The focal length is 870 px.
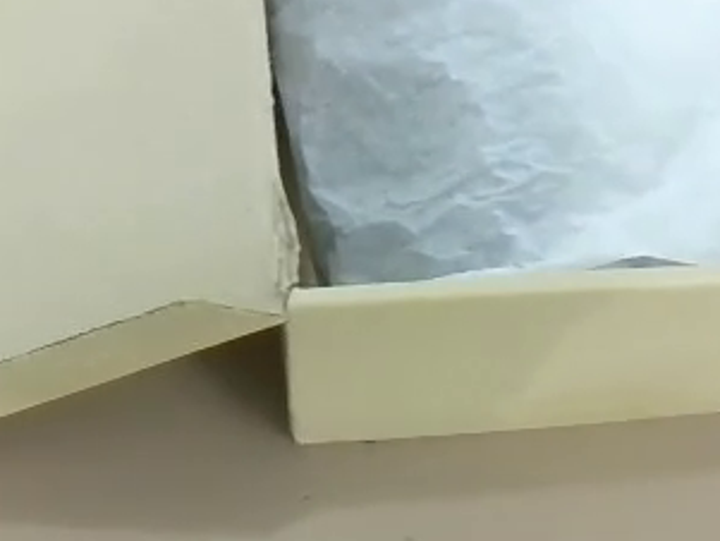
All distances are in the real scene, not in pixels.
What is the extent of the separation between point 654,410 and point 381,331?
13.8cm

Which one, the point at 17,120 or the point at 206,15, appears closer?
the point at 206,15

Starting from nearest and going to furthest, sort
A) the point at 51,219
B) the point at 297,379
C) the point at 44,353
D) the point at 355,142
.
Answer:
the point at 44,353, the point at 297,379, the point at 51,219, the point at 355,142

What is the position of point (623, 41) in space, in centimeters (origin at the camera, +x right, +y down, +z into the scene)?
(8.3, -7.2, 26.1)

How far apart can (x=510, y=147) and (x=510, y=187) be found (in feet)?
0.044

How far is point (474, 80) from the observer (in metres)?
0.264

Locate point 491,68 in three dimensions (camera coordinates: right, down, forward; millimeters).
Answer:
(41, -62, 264)

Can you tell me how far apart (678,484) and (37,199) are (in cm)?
24.5

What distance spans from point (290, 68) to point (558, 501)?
0.590ft

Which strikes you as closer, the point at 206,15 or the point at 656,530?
the point at 206,15

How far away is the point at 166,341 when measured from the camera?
0.651ft

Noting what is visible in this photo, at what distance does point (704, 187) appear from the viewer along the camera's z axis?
0.247 meters

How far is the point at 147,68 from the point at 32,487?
153mm

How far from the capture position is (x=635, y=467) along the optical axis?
0.998ft

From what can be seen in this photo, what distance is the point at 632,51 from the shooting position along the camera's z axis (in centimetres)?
25.9

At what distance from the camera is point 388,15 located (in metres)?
0.286

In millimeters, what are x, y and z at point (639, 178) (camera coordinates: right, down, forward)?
(81, -27, 243)

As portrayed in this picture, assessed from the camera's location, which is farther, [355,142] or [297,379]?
[355,142]

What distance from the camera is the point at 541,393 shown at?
267 millimetres

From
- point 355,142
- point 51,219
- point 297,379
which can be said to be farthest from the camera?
point 355,142

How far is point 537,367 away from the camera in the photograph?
0.242m

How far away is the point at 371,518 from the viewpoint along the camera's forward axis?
11.47 inches
